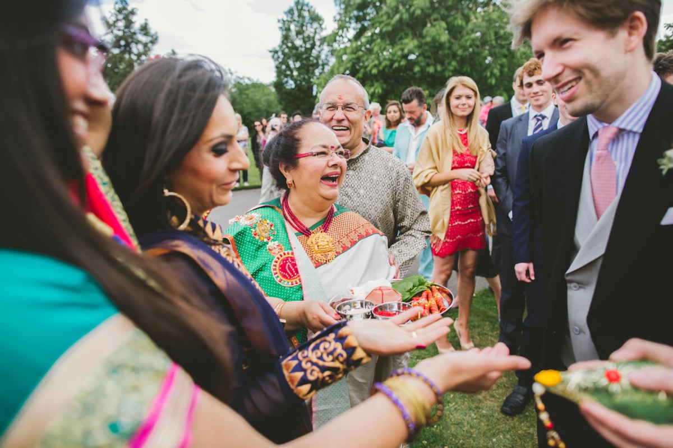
Quick sanity check: the large gold hoop earring more than 310 millimeters out from the camera? (Y/N)
Y
Quick sanity check: the purple beaded bracelet at (400, 406) more than 1000 millimeters out from the camera? (Y/N)
N
Quick sanity check: the gold bangle at (410, 400) more than 400 millimeters out from the camera? (Y/N)
Y
Quick sanity check: pixel (112, 158) more than 1400 millimeters out from the camera? (Y/N)
N
Quick sanity check: pixel (296, 225) more than 2600 millimeters out from the camera? (Y/N)
N
Quick sanity check: the red beaded necklace at (314, 236) more than 600 millimeters out from the camera? (Y/N)
Y
Estimate the distance from the camera to the silver bowl at (355, 309). (in millimeters) No need to be exact.
946
How far is pixel (642, 252) from where the picture was taken (millimeters)? No need to be exact.
729
